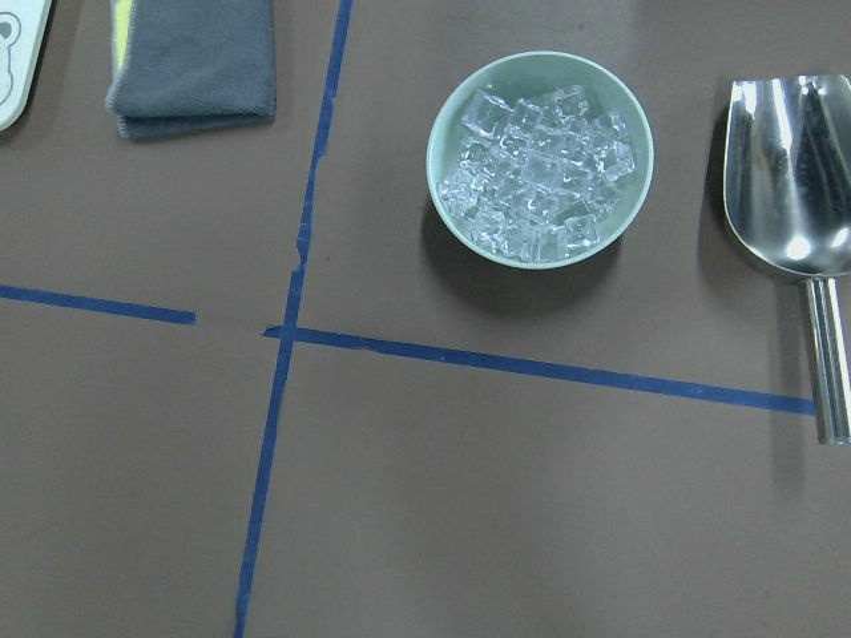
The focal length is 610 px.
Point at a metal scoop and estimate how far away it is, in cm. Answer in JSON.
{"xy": [787, 158], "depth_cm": 38.6}
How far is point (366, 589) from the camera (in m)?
0.417
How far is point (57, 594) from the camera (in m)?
0.446
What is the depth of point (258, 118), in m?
0.458
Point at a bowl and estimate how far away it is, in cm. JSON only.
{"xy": [529, 73], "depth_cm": 38.9}
